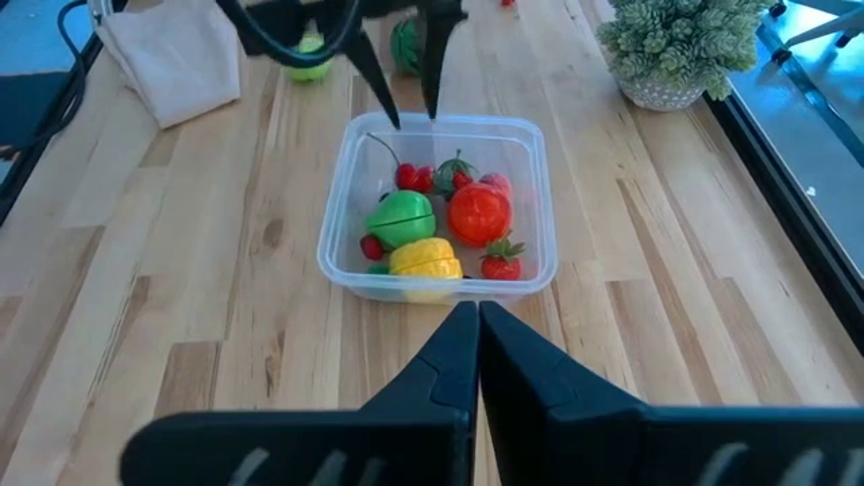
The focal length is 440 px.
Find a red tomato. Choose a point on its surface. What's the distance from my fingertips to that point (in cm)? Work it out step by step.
Where the fingertips would meet: pixel (479, 319), depth ≈ 10.9 cm
Red tomato: pixel (478, 208), depth ≈ 36.2 cm
Ahead = object depth - fingertip depth = 36.2 - 10.9 = 25.3 cm
Right of the fingertips ≈ 2.4 cm
Down from the fingertips ≈ -4.8 cm
Distance = √(ahead² + right² + down²) = √(25.3² + 2.4² + (-4.8)²) = 25.9 cm
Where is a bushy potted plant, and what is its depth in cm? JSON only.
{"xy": [679, 41], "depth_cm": 40.1}
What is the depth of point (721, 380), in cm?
32.8
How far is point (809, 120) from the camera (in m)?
1.754
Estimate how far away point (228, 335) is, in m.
0.344
